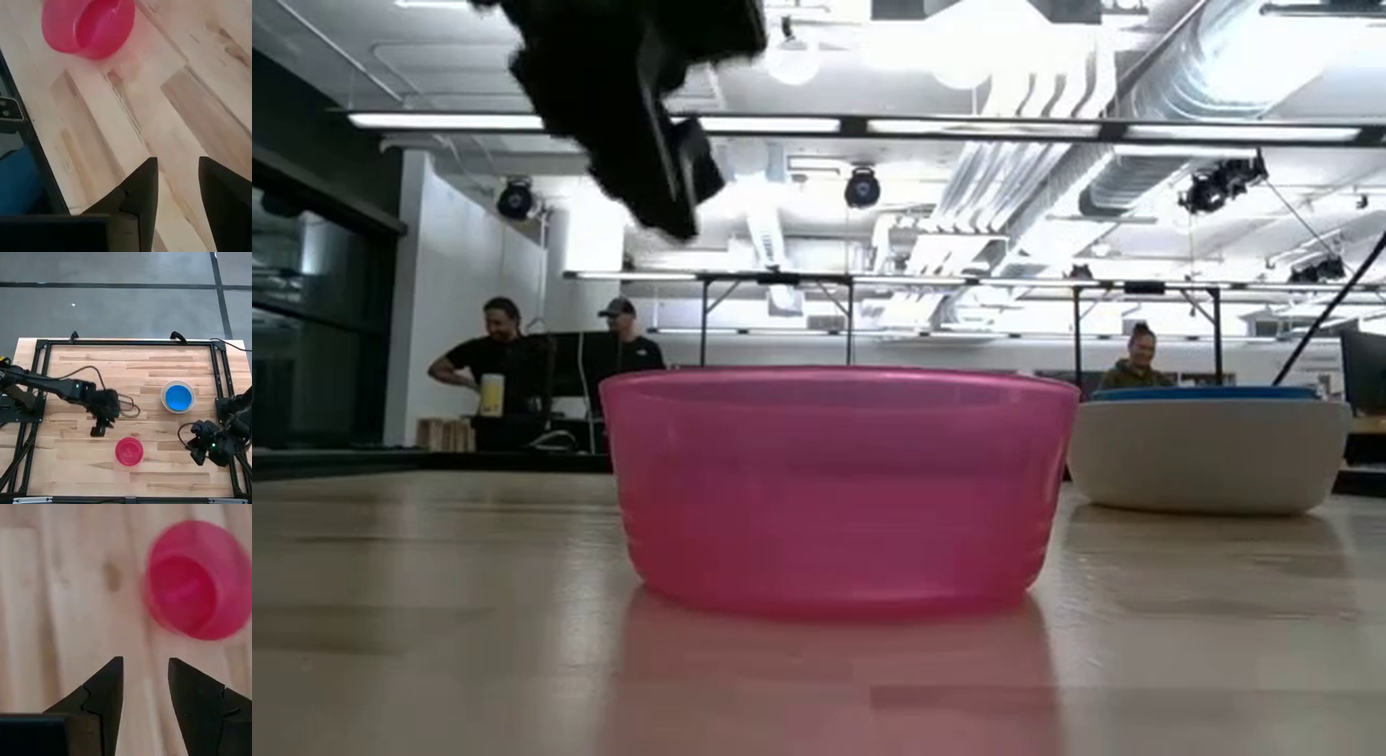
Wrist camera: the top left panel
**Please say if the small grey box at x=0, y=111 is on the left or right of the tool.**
left

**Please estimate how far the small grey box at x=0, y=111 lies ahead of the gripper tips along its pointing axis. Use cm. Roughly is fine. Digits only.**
19

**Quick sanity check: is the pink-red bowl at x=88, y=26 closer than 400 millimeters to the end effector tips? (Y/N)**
Y

